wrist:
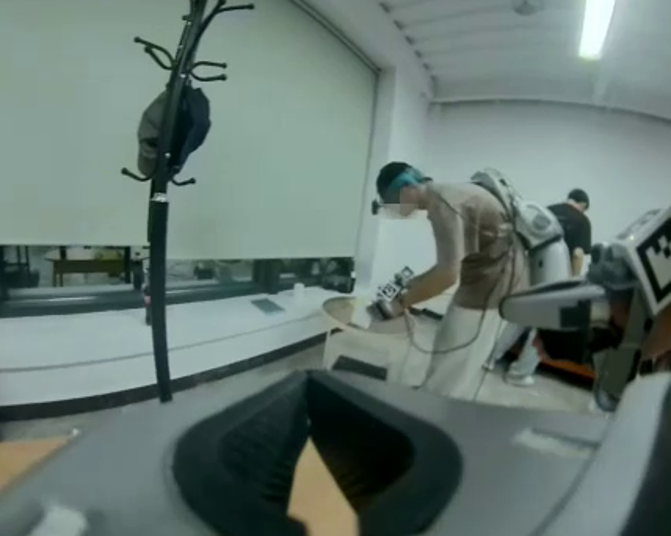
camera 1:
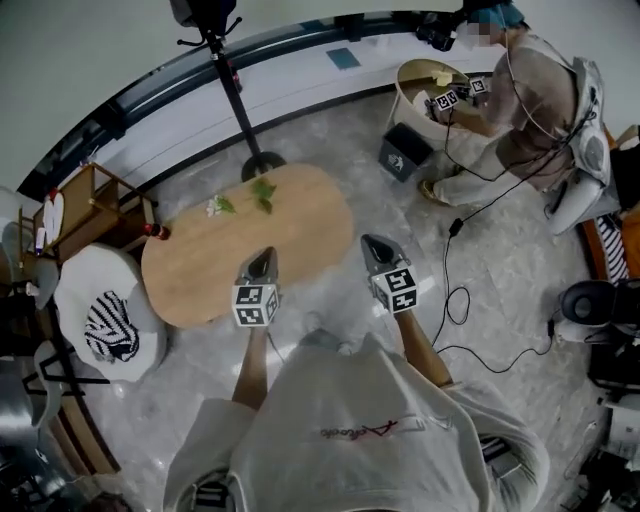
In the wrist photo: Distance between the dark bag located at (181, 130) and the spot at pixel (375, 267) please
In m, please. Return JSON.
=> {"answer_m": 1.91}
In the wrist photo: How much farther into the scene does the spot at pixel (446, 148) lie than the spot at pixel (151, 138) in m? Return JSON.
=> {"answer_m": 2.08}
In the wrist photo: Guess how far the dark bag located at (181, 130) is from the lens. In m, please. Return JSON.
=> {"answer_m": 0.50}
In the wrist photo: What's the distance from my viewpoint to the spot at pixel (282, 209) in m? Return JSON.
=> {"answer_m": 1.49}
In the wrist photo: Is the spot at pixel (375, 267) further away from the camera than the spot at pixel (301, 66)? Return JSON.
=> {"answer": true}
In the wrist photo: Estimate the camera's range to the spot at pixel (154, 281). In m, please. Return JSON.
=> {"answer_m": 0.57}
